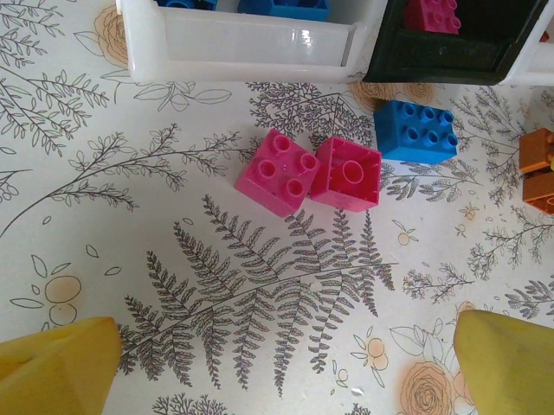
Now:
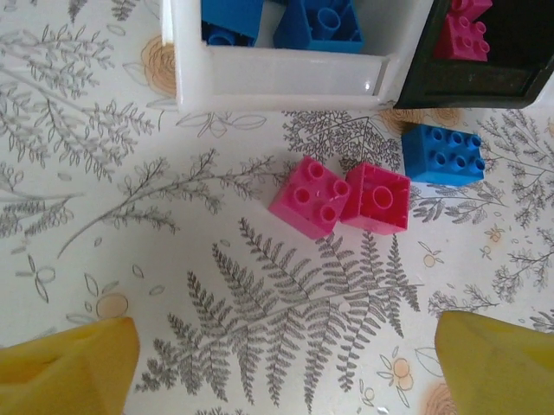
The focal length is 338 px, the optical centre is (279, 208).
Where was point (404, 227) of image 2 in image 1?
[376, 202]
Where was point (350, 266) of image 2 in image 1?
[321, 245]
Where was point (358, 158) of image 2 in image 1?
[329, 135]
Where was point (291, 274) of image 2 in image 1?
[259, 253]
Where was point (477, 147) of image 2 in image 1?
[449, 123]
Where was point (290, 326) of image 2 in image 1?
[258, 307]
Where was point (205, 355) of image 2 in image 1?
[167, 339]
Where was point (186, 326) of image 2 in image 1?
[146, 308]
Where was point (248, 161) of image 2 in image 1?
[213, 136]
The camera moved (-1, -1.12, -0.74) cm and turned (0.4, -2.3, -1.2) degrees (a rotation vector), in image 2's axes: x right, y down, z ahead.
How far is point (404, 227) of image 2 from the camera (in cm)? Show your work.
In image 1: (376, 202)
Lens distortion: small
Without the rotation = (376, 202) rotated by (-0.4, 2.3, 1.2) degrees = (391, 207)
Disparity in y = 207 - 227 = -20 px
Pixels from centre = 207 - 208 = -1 px
Depth = (focal length * move down - pixels from centre * move ahead) / disparity = (338 * (-1.12) - (-1) * (-0.74)) / (-20) = (-378.56 - 0.74) / (-20) = -379.3 / (-20) = 19.0 cm
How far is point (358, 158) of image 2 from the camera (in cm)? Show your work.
In image 1: (329, 135)
Lens distortion: small
Without the rotation = (329, 135) rotated by (-0.4, 2.3, 1.2) degrees = (344, 138)
Disparity in y = 138 - 158 = -20 px
Pixels from centre = 138 - 208 = -70 px
Depth = (focal length * move down - pixels from centre * move ahead) / disparity = (338 * (-1.12) - (-70) * (-0.74)) / (-20) = (-378.56 - 51.8) / (-20) = -430.36 / (-20) = 21.5 cm
